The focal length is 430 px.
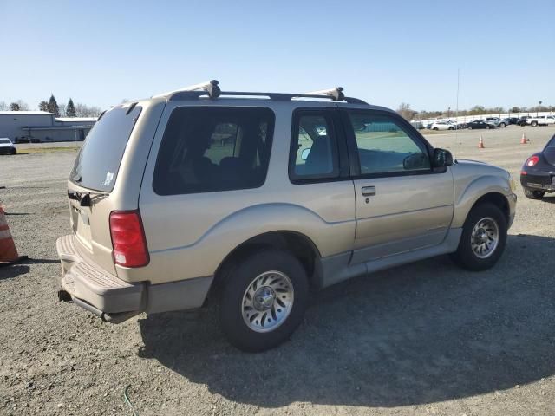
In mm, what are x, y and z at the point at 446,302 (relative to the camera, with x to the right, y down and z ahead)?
(1678, 936, 4234)

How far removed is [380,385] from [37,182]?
1542cm

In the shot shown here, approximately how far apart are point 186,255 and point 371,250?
73.0 inches

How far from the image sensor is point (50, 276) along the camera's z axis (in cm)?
525

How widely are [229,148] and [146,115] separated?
25.5 inches

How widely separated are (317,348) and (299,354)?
0.17 m

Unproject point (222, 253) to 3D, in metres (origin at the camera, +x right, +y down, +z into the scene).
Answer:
(-0.40, 0.33, 3.09)

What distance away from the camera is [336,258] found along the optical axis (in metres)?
3.76

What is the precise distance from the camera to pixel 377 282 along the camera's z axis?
479 centimetres

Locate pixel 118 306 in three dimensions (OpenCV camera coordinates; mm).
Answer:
(-1065, 659, 2848)

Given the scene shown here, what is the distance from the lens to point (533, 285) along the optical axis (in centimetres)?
454

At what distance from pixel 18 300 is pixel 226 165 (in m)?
3.01

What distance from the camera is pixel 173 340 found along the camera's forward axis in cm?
366

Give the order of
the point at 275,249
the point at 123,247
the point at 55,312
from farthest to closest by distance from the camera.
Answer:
the point at 55,312, the point at 275,249, the point at 123,247

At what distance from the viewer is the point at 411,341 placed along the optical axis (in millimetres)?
3529

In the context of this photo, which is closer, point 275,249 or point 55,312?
point 275,249

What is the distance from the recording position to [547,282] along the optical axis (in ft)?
15.1

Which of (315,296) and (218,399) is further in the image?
(315,296)

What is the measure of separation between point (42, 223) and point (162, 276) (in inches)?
264

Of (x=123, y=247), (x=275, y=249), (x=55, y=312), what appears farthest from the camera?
(x=55, y=312)

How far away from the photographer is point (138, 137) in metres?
2.90

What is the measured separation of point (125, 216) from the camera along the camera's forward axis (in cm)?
278

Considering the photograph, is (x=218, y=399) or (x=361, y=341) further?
(x=361, y=341)
